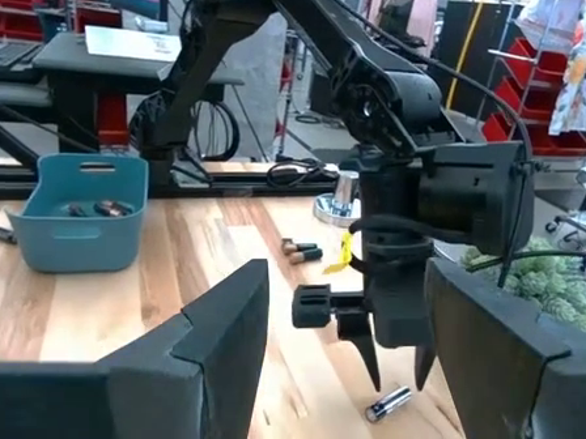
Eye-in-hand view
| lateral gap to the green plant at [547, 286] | right 0.214 meters |
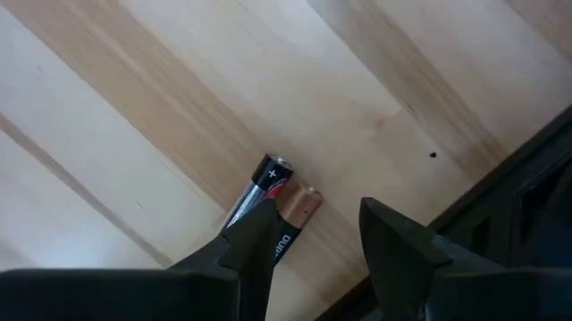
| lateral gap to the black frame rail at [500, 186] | right 0.077 meters |
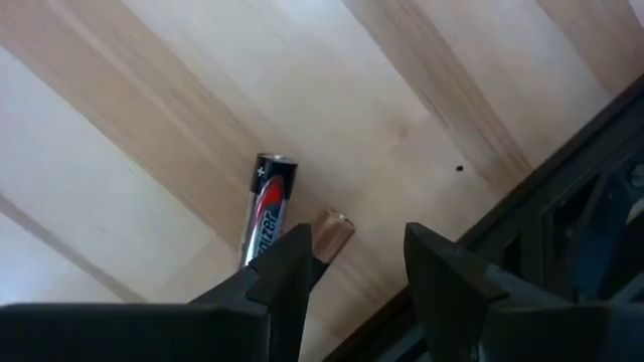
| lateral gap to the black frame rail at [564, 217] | right 0.073 meters |
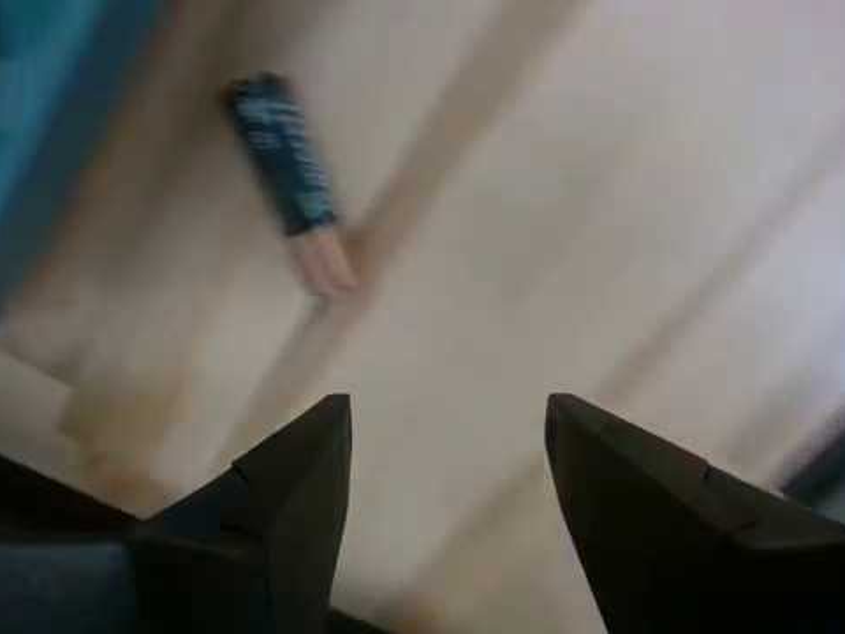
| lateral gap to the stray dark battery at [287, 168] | left 0.035 meters |
